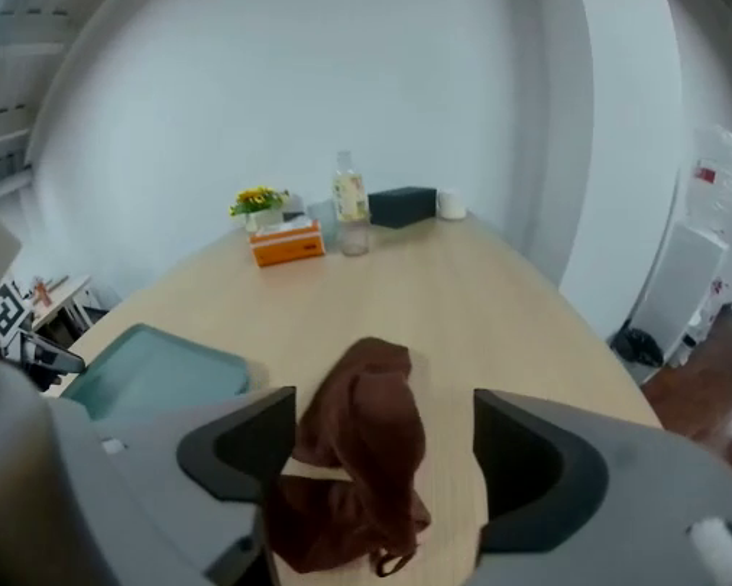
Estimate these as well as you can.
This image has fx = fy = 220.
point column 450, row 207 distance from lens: 628 millimetres
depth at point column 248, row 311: 331 millimetres
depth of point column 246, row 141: 731 millimetres
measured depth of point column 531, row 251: 770 millimetres
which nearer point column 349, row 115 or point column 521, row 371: point column 521, row 371
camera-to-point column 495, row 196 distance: 713 millimetres
